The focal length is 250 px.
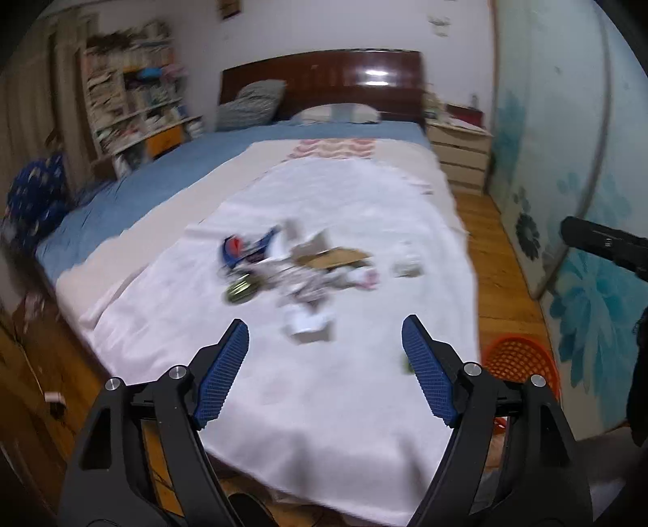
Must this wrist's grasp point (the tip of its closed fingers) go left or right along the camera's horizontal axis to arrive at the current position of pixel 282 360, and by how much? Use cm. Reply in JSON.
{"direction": "left", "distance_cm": 4.0}

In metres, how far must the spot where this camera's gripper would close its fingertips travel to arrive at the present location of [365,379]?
0.128

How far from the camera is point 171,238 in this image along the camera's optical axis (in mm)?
503

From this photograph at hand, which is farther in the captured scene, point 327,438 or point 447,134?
point 447,134

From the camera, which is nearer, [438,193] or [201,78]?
[438,193]

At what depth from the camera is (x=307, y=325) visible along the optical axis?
0.886 feet

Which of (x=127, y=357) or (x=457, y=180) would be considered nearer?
(x=127, y=357)

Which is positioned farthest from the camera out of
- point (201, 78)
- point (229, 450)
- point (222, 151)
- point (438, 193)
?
point (201, 78)

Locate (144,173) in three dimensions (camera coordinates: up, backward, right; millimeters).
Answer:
(517, -1120, -1051)

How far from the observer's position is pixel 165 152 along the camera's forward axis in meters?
1.747

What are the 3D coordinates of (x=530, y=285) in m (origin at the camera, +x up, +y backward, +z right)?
(-0.114, -0.902, 1.002)

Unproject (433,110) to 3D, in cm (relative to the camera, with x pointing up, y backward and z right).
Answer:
(114.0, -149.7, 83.0)

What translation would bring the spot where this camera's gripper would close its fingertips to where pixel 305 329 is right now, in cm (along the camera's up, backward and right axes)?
(-3.8, -13.5, -1.9)

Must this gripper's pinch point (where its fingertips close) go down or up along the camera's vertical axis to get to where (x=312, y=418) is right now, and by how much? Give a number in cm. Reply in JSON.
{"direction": "down", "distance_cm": 10.2}

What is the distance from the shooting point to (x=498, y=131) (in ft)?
4.519

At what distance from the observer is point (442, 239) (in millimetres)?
413

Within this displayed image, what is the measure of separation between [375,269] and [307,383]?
0.191 m

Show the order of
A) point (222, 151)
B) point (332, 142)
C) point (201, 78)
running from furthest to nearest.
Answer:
point (201, 78)
point (222, 151)
point (332, 142)

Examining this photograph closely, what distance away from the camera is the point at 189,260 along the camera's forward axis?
42.3 cm

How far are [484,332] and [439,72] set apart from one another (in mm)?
1892

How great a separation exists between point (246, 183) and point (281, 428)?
714 mm

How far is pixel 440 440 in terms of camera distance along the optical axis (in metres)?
0.172

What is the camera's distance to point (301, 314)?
28.4 centimetres

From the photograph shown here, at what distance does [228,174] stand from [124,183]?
815 millimetres

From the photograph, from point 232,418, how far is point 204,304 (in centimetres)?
18.0

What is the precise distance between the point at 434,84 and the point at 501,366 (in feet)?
6.503

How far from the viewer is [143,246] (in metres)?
0.486
